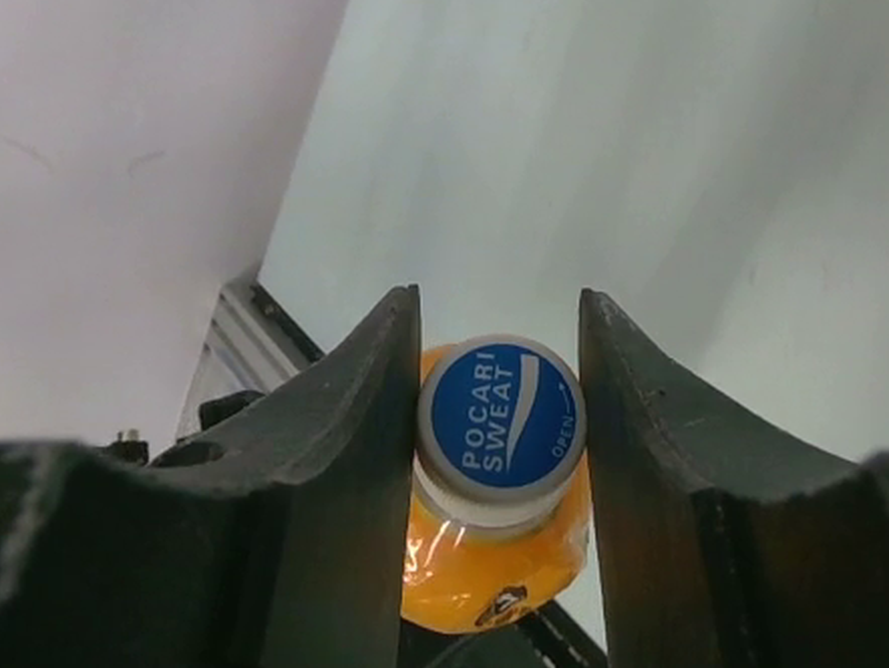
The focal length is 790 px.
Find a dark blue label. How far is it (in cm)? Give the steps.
Position in the image: (505, 415)
Endpoints: (471, 350), (536, 479)
Apparent size = sqrt((536 - 471)^2 + (479 - 350)^2) = 144 px
Real size ≈ 2.4 cm
Depth = focal length * real size / apparent size = 790 * 2.4 / 144 = 13.2 cm
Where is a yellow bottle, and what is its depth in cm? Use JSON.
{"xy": [495, 540], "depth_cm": 14.0}
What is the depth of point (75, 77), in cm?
66.1
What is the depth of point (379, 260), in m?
0.65
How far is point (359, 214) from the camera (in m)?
0.68
